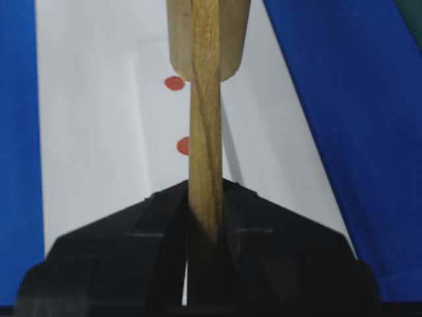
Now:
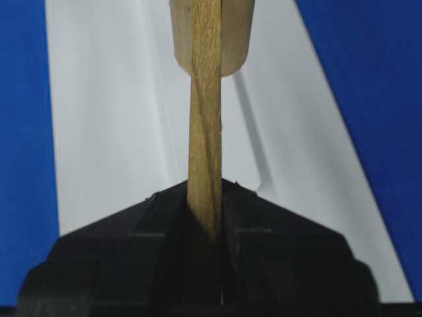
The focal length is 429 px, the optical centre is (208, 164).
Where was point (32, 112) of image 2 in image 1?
[22, 200]
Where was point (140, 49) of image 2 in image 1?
[133, 130]
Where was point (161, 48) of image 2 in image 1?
[155, 133]
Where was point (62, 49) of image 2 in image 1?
[54, 131]
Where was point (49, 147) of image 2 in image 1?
[39, 239]
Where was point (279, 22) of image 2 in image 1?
[274, 99]
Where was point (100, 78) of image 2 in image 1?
[92, 163]
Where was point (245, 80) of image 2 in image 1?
[240, 163]
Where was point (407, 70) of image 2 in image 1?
[403, 149]
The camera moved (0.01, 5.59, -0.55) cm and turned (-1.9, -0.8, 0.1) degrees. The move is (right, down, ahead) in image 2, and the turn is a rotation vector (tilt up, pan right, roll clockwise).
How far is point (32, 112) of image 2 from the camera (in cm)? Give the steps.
Same point in image 1: (22, 200)
Lens distortion: small
Corrected for the turn = (22, 200) rotated by (1.9, 0.8, -0.1) degrees = (30, 186)
Parallax in y = 186 - 112 = 74 px
Pixels from centre = 186 - 164 = 22 px
Depth = (focal length * move down - pixels from centre * move ahead) / parallax = (429 * 5.59 - 22 * (-0.55)) / 74 = (2398.11 - (-12.1)) / 74 = 2410.21 / 74 = 32.6 cm
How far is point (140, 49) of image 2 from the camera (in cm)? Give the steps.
Same point in image 1: (133, 130)
Lens distortion: small
Corrected for the turn = (133, 130) rotated by (1.9, 0.8, -0.1) degrees = (139, 116)
Parallax in y = 116 - 49 = 67 px
Pixels from centre = 116 - 164 = -48 px
Depth = (focal length * move down - pixels from centre * move ahead) / parallax = (429 * 5.59 - (-48) * (-0.55)) / 67 = (2398.11 - 26.4) / 67 = 2371.71 / 67 = 35.4 cm
